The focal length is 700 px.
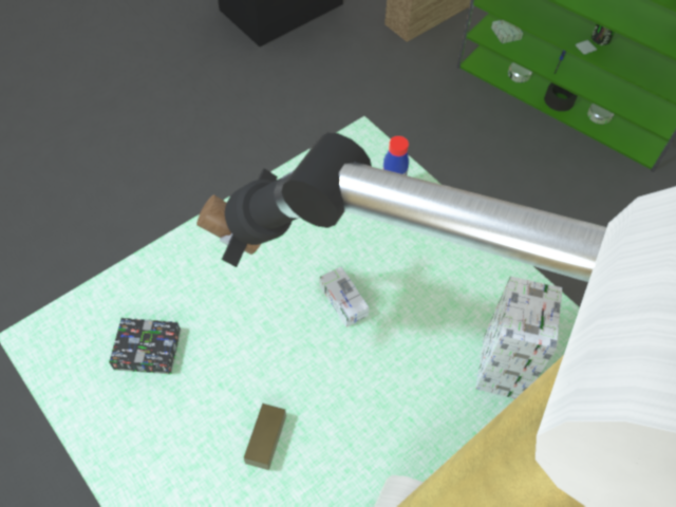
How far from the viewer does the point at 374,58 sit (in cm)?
269.5

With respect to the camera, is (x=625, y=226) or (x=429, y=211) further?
(x=429, y=211)

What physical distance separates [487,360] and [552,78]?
1.75 m

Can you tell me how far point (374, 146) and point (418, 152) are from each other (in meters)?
1.20

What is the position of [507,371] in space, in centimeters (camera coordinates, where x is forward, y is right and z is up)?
(94.5, 23.0, -15.9)

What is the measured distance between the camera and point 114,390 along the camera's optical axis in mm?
1008

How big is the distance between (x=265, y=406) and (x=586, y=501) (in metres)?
0.70

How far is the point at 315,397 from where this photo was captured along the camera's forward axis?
1007 mm

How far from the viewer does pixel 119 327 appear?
3.381 ft

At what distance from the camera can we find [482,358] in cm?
102.1

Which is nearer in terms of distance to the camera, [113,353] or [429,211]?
[429,211]

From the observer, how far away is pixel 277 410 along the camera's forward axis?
0.97m

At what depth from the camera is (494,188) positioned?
7.743ft

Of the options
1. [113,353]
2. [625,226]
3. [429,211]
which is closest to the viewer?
[625,226]

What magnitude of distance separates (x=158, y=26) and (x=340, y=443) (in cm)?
225.4

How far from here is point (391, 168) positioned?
1.12 m

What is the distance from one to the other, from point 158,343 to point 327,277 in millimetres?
270

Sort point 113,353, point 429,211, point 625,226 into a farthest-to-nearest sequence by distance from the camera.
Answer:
point 113,353
point 429,211
point 625,226

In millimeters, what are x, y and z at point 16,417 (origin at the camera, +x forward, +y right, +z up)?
(1902, -871, -445)

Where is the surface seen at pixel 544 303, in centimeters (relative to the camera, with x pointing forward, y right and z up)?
(89.5, 26.5, -6.4)

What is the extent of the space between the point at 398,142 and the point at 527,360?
39.8cm

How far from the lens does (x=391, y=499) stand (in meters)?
0.79
